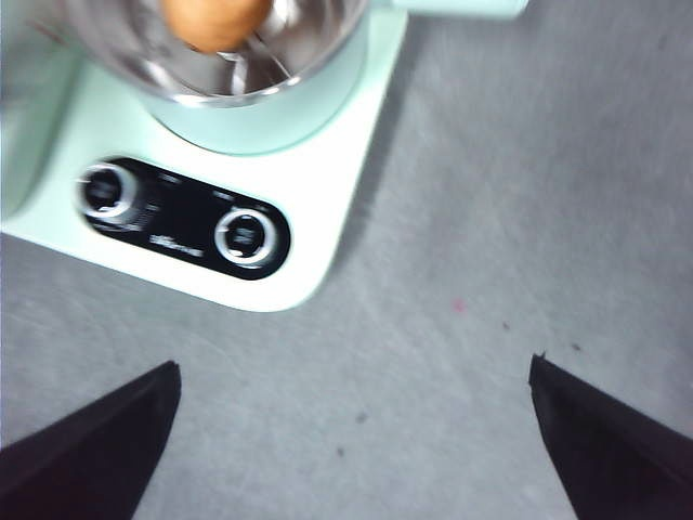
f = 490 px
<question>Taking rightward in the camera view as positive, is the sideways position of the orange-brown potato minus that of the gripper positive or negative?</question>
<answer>negative</answer>
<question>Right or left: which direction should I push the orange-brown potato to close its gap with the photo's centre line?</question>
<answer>right</answer>
